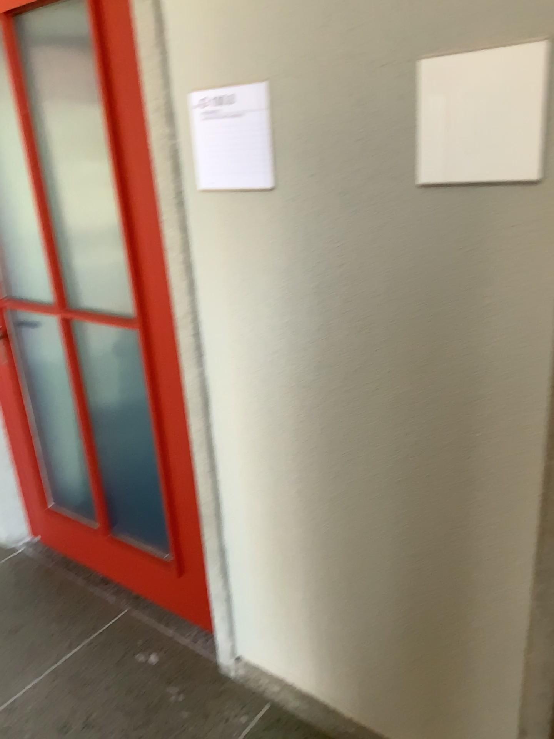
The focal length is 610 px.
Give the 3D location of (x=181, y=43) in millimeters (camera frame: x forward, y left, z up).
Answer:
(1329, 203, 688)

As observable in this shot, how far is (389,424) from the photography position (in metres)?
1.32

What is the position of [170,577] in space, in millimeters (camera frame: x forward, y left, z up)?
(2123, 364, -746)

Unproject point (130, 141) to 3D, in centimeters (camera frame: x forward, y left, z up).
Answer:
(158, 37, 56)

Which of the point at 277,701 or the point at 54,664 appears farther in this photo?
the point at 54,664

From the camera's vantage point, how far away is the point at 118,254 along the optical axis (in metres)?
3.26

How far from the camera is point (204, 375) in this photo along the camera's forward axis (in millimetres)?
1597

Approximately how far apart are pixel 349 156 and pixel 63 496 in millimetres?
2244

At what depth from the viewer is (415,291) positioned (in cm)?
119

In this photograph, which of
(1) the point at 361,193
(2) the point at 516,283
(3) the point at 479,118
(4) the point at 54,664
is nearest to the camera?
(3) the point at 479,118

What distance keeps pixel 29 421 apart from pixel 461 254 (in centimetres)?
213

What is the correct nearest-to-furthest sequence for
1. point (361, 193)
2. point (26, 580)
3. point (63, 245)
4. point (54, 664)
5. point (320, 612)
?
1. point (361, 193)
2. point (320, 612)
3. point (54, 664)
4. point (26, 580)
5. point (63, 245)

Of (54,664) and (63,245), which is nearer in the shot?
(54,664)

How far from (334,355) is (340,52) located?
596mm

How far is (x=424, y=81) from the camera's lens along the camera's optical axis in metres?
1.06

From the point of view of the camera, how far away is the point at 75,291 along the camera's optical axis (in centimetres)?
276

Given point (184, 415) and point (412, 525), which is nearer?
point (412, 525)

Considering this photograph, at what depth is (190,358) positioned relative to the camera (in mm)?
1589

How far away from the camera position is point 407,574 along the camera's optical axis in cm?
142

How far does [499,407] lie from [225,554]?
98cm

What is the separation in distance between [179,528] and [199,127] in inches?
48.4

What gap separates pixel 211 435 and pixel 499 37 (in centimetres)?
112

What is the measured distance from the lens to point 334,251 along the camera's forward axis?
1.26 m
